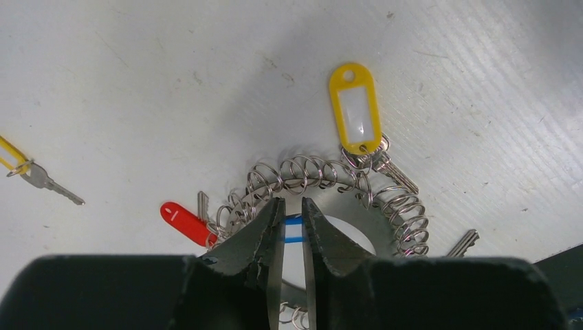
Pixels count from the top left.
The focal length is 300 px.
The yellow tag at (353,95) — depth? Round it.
Looks like 15cm.
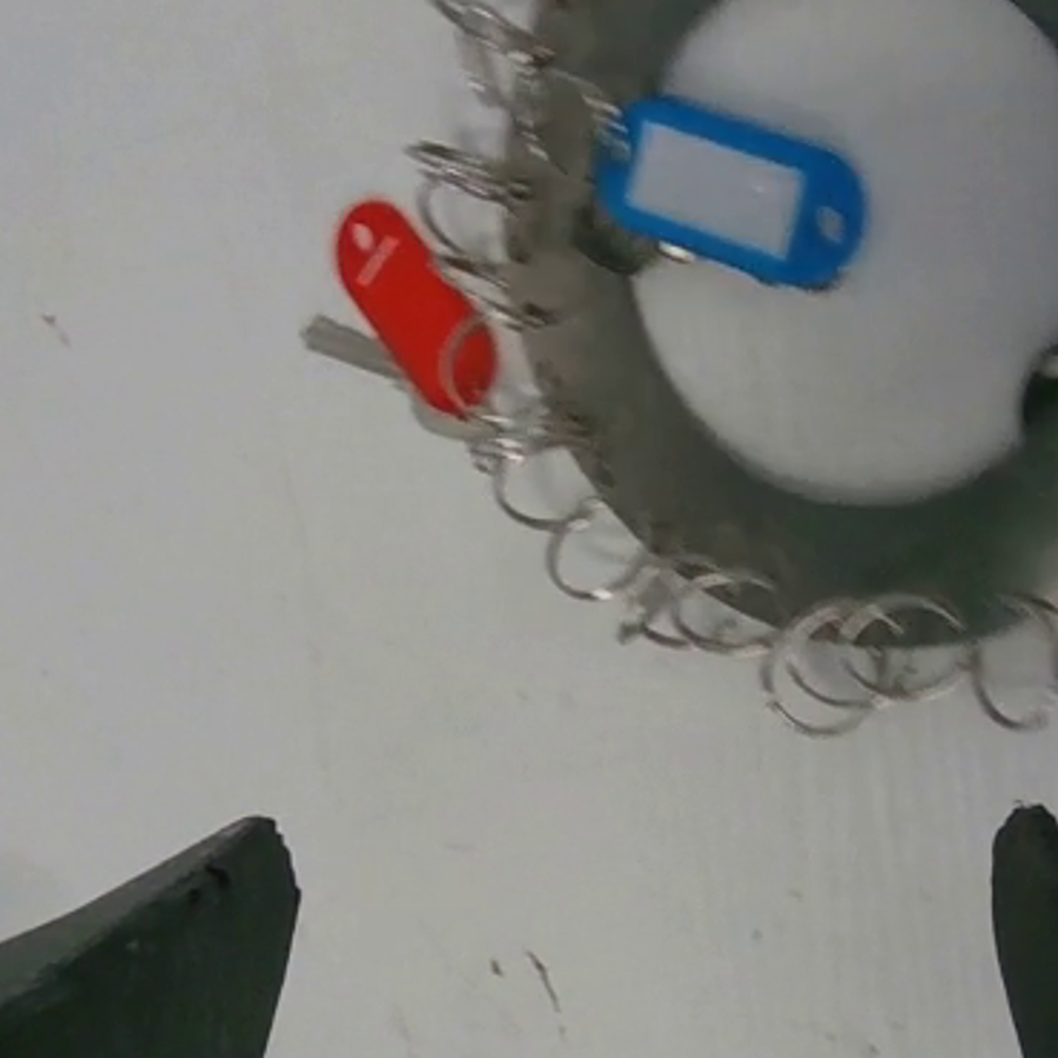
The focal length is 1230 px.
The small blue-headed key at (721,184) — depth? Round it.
Looks like 21cm.
